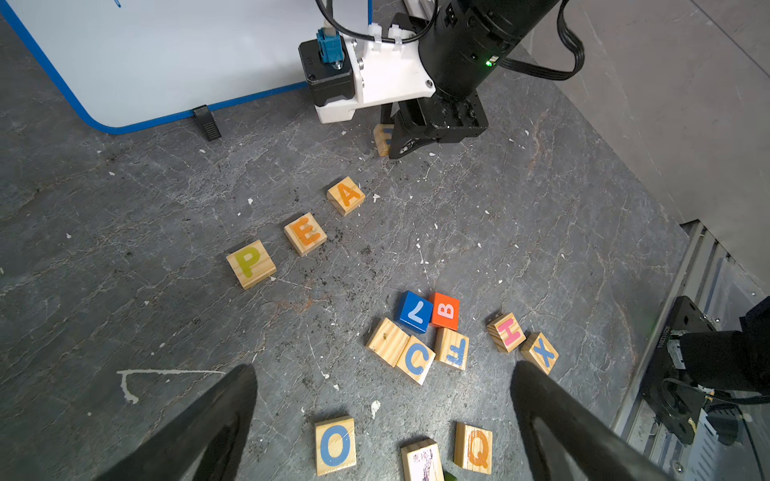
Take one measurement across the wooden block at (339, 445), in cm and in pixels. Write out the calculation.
Actual size ≈ 2.9 cm
Edge pixels: (316, 447), (355, 444)
Size in pixels = √((355 − 316)² + (447 − 444)²) = 39 px
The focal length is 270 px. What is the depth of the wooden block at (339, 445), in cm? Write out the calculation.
Depth = focal length × actual size ÷ size in pixels = 270 × 2.9 ÷ 39 = 20.1 cm
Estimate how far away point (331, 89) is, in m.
0.186
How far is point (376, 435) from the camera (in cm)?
22.7
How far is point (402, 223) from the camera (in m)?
0.314
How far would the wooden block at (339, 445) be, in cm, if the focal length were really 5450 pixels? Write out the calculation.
Depth = focal length × actual size ÷ size in pixels = 5450 × 2.9 ÷ 39 = 405.3 cm
